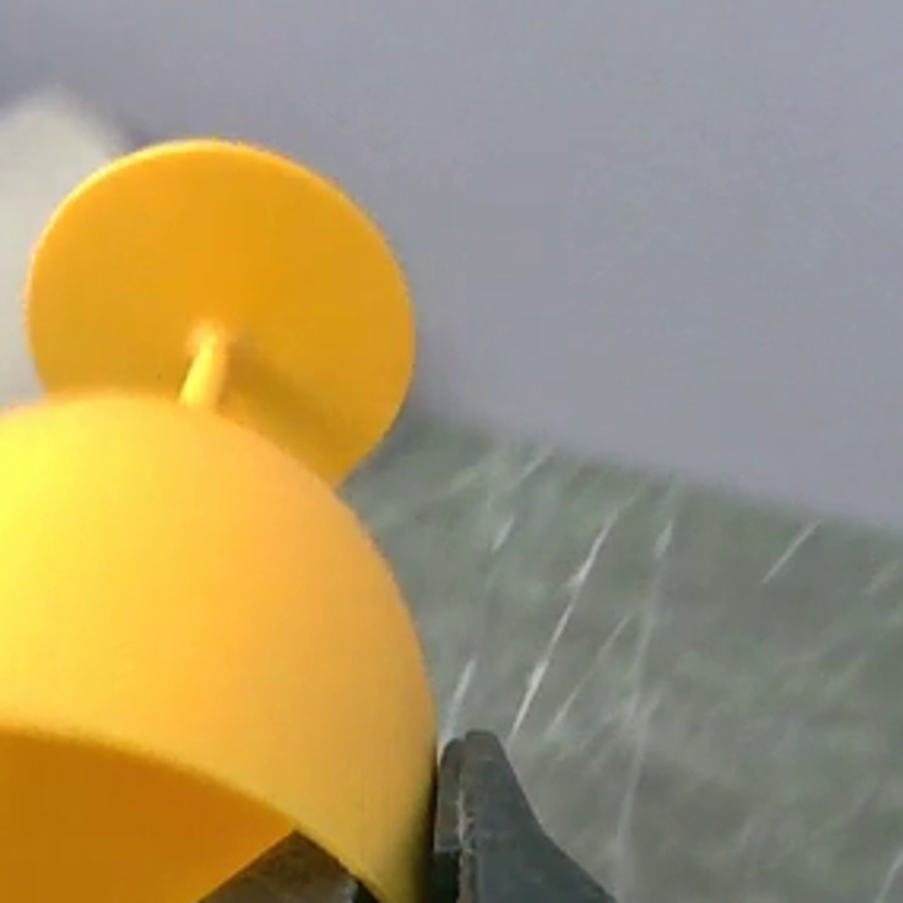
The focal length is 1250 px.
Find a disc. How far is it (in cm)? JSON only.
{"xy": [201, 236], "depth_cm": 22.6}
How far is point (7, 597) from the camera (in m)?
0.104
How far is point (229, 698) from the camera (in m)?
0.104
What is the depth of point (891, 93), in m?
0.531
